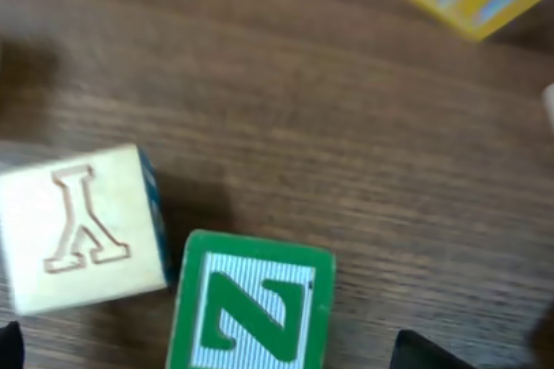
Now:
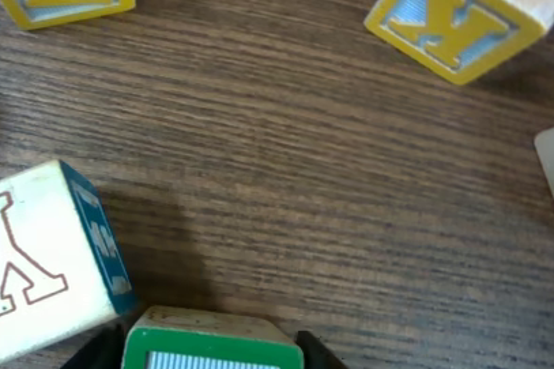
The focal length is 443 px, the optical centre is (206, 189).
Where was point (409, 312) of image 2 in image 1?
[423, 242]
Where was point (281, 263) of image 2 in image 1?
[310, 197]
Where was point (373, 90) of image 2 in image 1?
[398, 44]
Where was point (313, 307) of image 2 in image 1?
[338, 236]
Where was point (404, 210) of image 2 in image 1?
[423, 153]
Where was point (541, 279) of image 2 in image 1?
[544, 217]
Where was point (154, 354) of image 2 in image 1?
[210, 254]
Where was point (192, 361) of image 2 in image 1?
[241, 261]
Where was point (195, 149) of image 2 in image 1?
[235, 95]
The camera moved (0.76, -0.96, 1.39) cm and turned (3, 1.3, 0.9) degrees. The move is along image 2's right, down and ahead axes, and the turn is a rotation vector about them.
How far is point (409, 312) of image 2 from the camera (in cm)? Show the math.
Match in image 1: (423, 242)
Lens distortion: small
Without the rotation = (423, 242) rotated by (-3, -1.3, -0.9) degrees = (413, 262)
Disparity in y = 262 - 312 = -50 px
Pixels from centre = 262 - 189 = 73 px
Depth = (focal length * move down - pixels from centre * move ahead) / disparity = (443 * (-0.96) - 73 * 1.39) / (-50) = (-425.28 - 101.47) / (-50) = -526.75 / (-50) = 10.5 cm
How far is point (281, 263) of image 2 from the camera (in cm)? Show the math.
Match in image 1: (310, 197)
Lens distortion: small
Without the rotation = (310, 197) rotated by (-3, -1.3, -0.9) degrees = (300, 219)
Disparity in y = 219 - 263 = -44 px
Pixels from centre = 219 - 189 = 30 px
Depth = (focal length * move down - pixels from centre * move ahead) / disparity = (443 * (-0.96) - 30 * 1.39) / (-44) = (-425.28 - 41.7) / (-44) = -466.98 / (-44) = 10.6 cm
